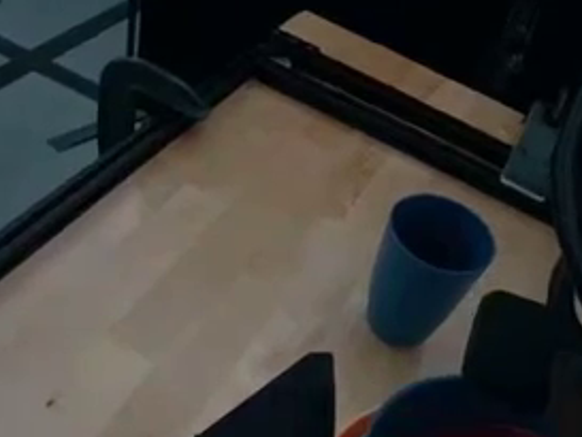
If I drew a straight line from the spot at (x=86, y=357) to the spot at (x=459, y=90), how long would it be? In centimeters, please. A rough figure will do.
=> 56 centimeters
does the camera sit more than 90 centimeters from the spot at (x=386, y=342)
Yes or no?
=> No
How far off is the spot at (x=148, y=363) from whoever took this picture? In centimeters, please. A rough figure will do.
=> 48 centimeters
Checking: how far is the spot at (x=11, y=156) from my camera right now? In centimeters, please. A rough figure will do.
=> 180 centimeters
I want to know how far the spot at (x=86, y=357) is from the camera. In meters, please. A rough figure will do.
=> 0.48 meters
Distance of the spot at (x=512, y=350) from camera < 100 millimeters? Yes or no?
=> No
